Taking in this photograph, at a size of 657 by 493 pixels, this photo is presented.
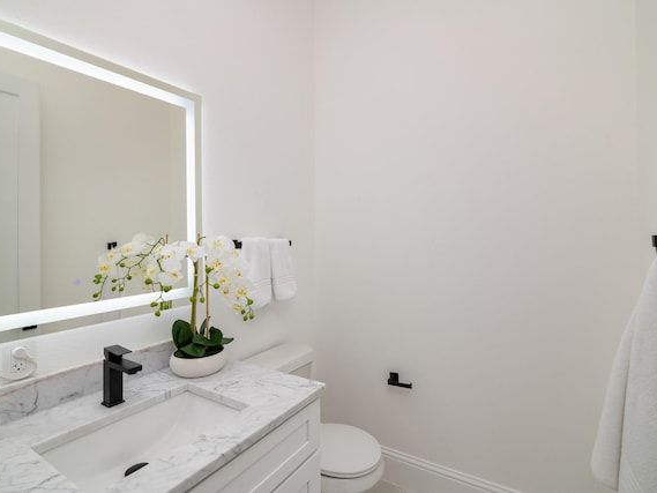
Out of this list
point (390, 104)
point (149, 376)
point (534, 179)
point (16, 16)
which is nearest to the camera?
point (16, 16)

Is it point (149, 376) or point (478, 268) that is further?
point (478, 268)

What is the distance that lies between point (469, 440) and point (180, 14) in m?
2.12

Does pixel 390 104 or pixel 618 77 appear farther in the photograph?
pixel 390 104

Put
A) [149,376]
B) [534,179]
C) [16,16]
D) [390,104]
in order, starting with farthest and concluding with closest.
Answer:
[390,104] > [534,179] > [149,376] > [16,16]

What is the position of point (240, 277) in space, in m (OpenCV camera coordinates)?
(-0.30, 0.11, 1.19)

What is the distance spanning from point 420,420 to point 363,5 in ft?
7.05

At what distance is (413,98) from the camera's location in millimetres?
1668

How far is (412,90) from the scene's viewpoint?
1.67 meters

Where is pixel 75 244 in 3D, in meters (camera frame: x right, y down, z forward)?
(-0.76, -0.01, 1.05)

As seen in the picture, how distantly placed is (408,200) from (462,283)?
47 cm

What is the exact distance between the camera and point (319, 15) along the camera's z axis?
196cm

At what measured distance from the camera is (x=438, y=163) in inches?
63.4

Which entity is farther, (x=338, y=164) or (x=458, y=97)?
(x=338, y=164)

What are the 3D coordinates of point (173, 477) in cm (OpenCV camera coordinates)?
(-31, 46, 69)

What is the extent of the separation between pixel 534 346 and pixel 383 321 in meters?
0.67

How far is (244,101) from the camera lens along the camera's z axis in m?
1.53

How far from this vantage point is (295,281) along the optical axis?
5.64 ft

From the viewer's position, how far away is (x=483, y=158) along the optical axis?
59.4 inches

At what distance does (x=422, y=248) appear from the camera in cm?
166

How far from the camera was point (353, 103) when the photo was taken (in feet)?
6.04

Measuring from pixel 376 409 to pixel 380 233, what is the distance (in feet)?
3.03

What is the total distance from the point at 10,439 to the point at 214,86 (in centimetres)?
127
